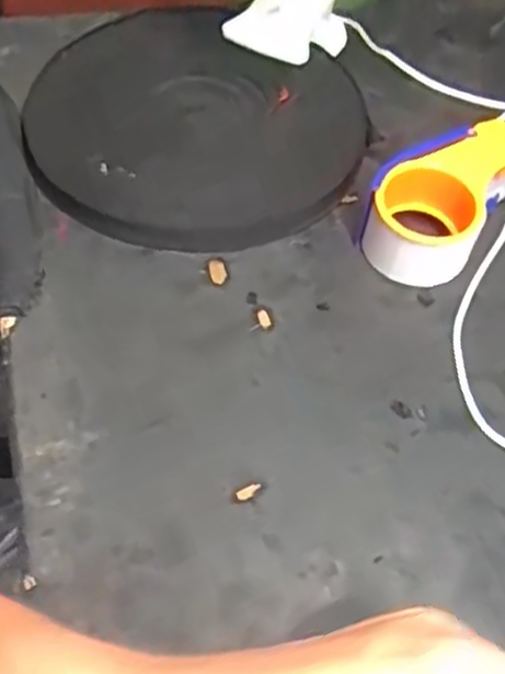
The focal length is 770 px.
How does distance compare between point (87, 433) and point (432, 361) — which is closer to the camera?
point (87, 433)

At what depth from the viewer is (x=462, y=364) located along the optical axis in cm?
54.2

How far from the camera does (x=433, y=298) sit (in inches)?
22.91

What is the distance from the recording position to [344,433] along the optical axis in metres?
0.496

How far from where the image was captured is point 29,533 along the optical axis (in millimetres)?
437

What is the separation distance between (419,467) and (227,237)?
235 mm

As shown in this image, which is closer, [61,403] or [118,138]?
[61,403]

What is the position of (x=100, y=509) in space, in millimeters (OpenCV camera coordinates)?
(-91, 103, 444)

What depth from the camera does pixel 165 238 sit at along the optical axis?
59.4 cm

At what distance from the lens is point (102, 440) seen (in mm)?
484

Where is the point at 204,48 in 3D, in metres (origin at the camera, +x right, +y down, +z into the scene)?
(-0.044, -0.256, 0.724)

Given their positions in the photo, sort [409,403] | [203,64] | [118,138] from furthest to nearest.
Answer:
[203,64] > [118,138] > [409,403]

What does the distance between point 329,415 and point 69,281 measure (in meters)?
0.215

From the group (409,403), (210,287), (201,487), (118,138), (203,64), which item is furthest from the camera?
(203,64)

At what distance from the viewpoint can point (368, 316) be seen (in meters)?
0.570

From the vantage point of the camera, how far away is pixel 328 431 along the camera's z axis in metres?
0.497

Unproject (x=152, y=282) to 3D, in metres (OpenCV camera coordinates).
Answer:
(-0.074, -0.039, 0.571)

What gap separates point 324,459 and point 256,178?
0.821 feet

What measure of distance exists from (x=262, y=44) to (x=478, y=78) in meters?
0.216

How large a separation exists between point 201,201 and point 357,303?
0.145 meters

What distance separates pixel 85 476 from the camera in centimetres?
46.2

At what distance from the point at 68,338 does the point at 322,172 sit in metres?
0.244
